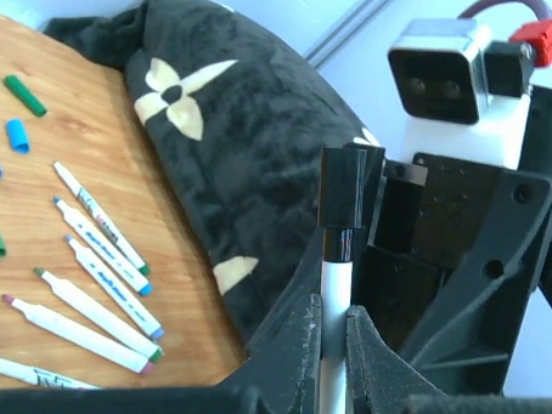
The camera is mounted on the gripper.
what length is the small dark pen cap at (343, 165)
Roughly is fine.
1 inch
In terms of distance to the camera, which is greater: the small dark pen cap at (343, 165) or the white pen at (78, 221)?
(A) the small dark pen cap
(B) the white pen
(B)
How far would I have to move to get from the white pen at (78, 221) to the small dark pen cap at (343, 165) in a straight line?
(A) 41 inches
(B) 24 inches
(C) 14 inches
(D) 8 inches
(C)
